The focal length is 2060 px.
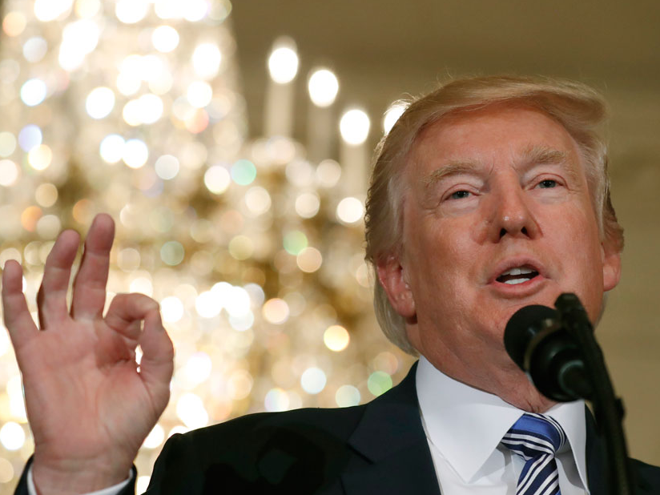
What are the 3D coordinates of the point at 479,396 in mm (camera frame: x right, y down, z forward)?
(244, 243, 3370)

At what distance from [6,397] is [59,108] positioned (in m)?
0.78

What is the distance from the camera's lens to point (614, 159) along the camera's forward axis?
1066 centimetres

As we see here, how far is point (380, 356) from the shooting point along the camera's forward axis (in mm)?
5514

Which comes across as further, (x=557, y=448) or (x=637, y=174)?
(x=637, y=174)

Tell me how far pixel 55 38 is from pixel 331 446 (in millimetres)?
1969

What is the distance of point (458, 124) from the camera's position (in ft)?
12.3

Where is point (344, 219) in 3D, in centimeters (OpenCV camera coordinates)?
(4, -7, 555)

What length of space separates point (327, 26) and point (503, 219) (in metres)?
6.54

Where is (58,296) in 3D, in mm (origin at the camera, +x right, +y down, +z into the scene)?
(-346, 63, 2633)

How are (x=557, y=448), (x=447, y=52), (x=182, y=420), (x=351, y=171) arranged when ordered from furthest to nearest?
(x=447, y=52) > (x=351, y=171) > (x=182, y=420) > (x=557, y=448)

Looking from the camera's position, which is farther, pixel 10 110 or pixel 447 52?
pixel 447 52

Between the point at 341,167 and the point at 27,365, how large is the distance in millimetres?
3392

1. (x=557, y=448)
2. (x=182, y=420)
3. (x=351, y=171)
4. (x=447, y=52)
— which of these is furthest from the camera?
(x=447, y=52)

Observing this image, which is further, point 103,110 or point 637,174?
point 637,174

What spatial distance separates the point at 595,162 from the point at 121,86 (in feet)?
4.41

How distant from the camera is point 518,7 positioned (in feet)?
32.6

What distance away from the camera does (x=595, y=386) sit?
2.02 meters

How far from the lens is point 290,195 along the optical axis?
541cm

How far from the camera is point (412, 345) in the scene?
3.89 meters

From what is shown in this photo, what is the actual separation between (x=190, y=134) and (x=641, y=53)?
586 centimetres

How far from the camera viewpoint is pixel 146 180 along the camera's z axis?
488 cm

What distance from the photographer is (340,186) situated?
559cm
